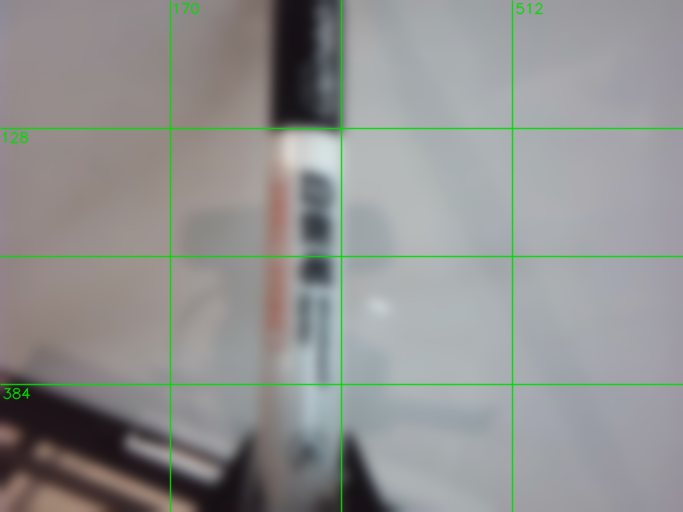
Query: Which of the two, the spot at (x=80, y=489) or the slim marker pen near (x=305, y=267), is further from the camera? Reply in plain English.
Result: The spot at (x=80, y=489).
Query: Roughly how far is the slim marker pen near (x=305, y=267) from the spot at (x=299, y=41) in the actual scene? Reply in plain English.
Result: It comes to 4.3 centimetres.
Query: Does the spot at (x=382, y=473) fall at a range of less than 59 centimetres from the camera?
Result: yes
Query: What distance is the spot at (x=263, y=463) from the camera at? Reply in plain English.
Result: Around 8.7 centimetres.
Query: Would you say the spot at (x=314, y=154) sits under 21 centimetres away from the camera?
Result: yes
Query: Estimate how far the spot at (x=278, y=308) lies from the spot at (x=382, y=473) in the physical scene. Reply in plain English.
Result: I'd say 25.6 centimetres.
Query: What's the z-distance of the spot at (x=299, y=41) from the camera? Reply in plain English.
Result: It's 9.3 centimetres away.
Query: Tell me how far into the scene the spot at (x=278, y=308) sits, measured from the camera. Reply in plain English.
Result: The spot at (x=278, y=308) sits about 9.1 centimetres away.
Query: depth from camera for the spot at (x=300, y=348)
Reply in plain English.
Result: The depth is 9.0 centimetres.
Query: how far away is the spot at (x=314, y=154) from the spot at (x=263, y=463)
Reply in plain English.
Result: The distance is about 5.8 centimetres.
